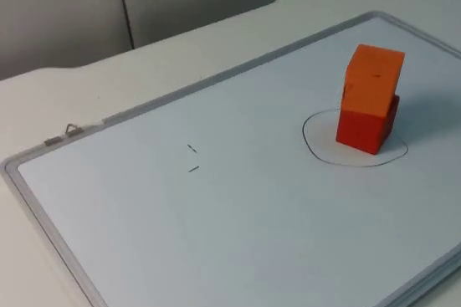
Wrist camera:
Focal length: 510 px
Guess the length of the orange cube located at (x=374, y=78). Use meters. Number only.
0.112
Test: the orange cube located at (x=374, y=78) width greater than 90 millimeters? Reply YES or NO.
NO
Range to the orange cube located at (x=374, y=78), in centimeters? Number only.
51.4
